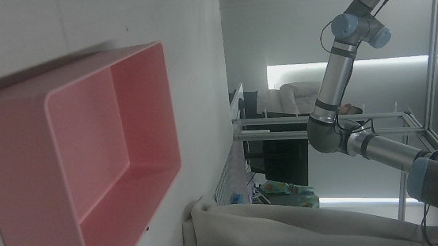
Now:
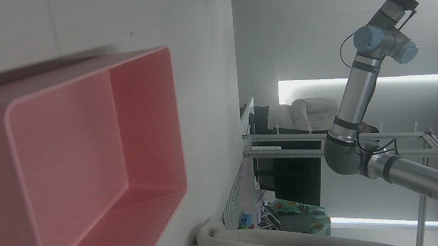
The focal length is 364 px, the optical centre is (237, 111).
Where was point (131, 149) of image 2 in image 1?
[131, 132]
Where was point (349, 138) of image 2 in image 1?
[329, 118]
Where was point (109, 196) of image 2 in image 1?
[114, 173]
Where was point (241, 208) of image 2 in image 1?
[232, 189]
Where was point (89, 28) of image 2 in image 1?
[91, 27]
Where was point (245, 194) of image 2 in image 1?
[235, 176]
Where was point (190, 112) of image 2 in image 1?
[181, 99]
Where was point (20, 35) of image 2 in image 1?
[38, 38]
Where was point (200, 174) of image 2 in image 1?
[193, 156]
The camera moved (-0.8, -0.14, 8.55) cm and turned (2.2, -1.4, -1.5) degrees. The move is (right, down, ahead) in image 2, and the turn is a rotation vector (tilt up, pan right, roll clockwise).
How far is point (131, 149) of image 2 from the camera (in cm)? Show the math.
Match in image 1: (131, 132)
Lens distortion: small
With the camera's turn undone = (131, 132) rotated by (-2.2, 1.4, 1.5) degrees = (140, 143)
Disparity in x = 140 − 131 = 9 px, too small to triangulate
Depth ≈ 59.3 cm
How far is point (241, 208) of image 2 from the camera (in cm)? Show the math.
Match in image 1: (232, 189)
Lens distortion: small
With the camera's turn undone = (232, 189) rotated by (-2.2, 1.4, 1.5) degrees = (239, 204)
Disparity in y = 204 − 208 = -4 px, too small to triangulate
Depth ≈ 166.2 cm
